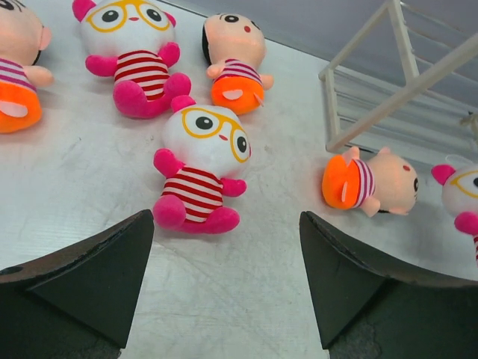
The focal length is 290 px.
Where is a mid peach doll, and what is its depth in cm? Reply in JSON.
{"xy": [233, 39], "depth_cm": 44.9}
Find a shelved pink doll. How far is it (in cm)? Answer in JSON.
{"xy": [127, 34], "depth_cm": 39.5}
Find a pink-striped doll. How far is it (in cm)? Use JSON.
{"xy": [458, 182], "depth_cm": 41.5}
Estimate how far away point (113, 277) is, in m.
0.101
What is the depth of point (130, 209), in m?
0.389
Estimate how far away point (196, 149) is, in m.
0.366
